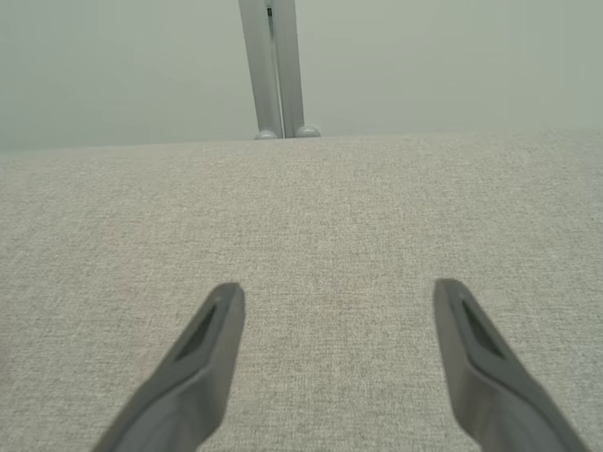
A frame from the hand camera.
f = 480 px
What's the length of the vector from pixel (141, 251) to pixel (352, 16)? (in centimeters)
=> 49.6 cm
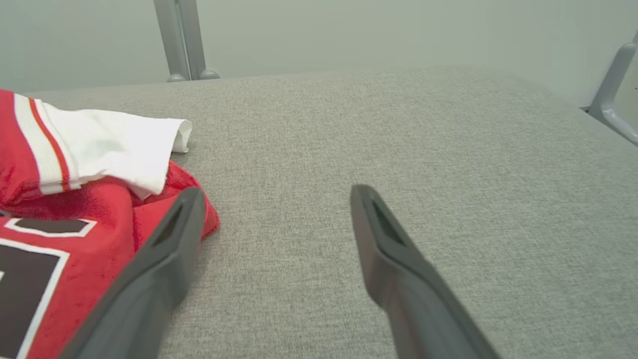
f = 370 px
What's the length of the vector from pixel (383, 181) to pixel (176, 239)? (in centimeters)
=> 18.8 cm
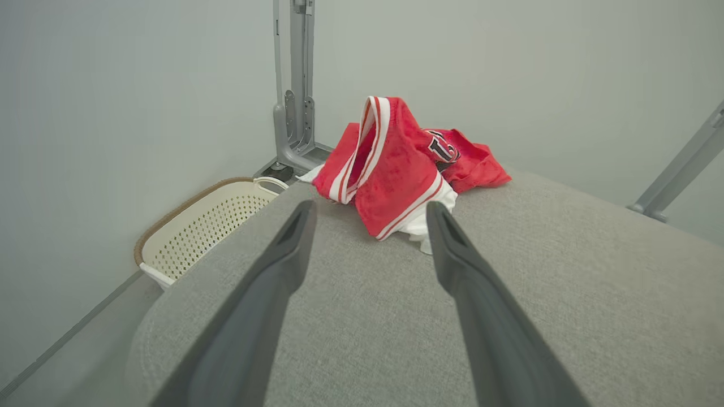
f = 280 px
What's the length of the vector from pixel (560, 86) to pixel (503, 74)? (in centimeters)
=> 12.1 cm
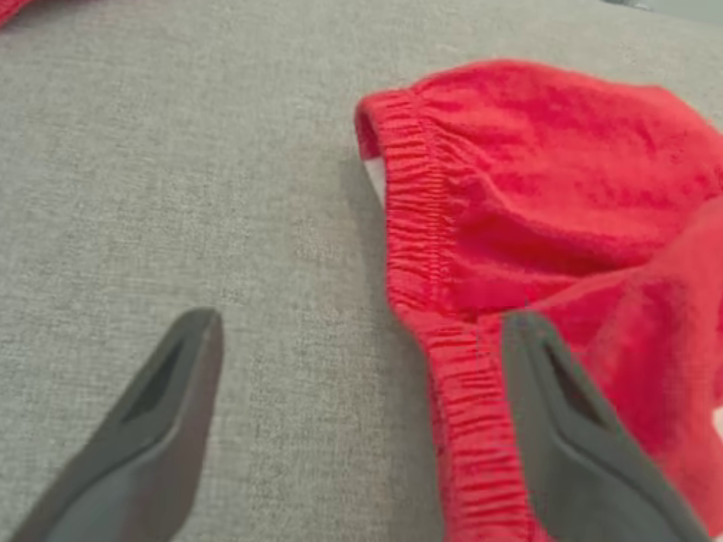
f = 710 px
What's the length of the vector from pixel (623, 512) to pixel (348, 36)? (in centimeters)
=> 26.2 cm
